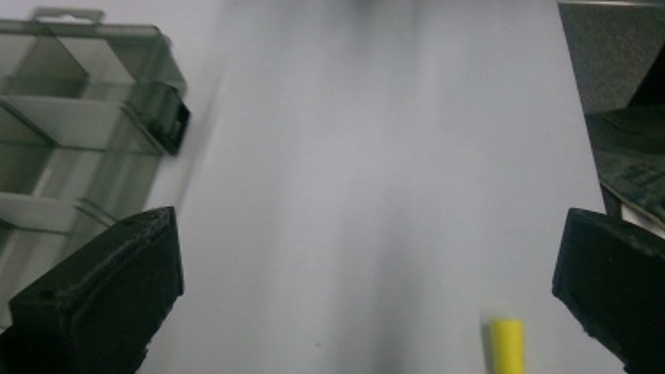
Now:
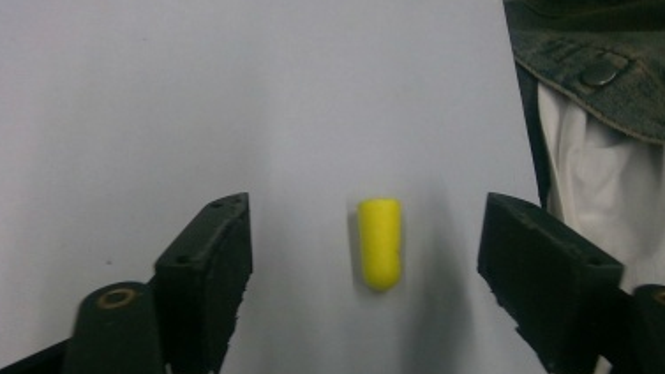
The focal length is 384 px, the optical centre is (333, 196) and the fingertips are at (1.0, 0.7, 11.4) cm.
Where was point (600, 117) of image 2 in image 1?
out of view
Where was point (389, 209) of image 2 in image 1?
[516, 327]
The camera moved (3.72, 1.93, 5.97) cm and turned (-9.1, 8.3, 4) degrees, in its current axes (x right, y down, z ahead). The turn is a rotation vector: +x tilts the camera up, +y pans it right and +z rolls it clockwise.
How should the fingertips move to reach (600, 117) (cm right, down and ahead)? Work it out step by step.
Match in image 1: out of view, so can't triangulate
Depth ≈ 23.0 cm
Right of the camera ≈ 16.2 cm
Down from the camera ≈ -4.8 cm
Offset = (right, down, depth) − fingertips = (16.2, -4.8, 23.0) − (1.0, 0.7, 11.4) = (15.2, -5.5, 11.6) cm
Would the fingertips close on that exact spot? no
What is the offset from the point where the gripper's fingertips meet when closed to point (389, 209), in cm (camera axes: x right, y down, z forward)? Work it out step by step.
Match in image 1: (516, 327)
Lens distortion: small
Without the rotation = (516, 327) rotated by (9.1, -8.3, -4) degrees = (452, 247)
Shift in x = 452 − 389 = 63 px
Pixels from centre = 452 − 333 = 119 px
Depth = (focal length × move right − pixels from centre × move ahead) / shift = (384 × 3.72 − 119 × 5.97) / 63 = (1428.48 − 710.43) / 63 = 718.05 / 63 = 11.4 cm
Right of the camera = (x − centre x) × depth / focal length = (389 − 333) × 11.4 / 384 = 1.7 cm
Down from the camera = (y − centre y) × depth / focal length = (209 − 196) × 11.4 / 384 = 0.4 cm
Offset = (right, down, depth) − fingertips = (1.7, 0.4, 11.4) − (1.0, 0.7, 11.4) = (0.7, -0.3, 0.0) cm
Would the fingertips close on that exact spot? yes
